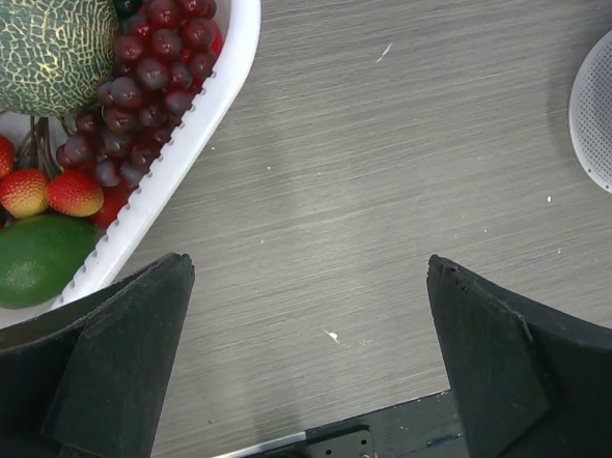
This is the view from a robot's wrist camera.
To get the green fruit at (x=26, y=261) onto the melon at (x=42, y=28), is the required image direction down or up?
up

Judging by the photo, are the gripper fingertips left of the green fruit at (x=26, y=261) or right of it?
right

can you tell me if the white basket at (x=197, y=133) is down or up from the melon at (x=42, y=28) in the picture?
down

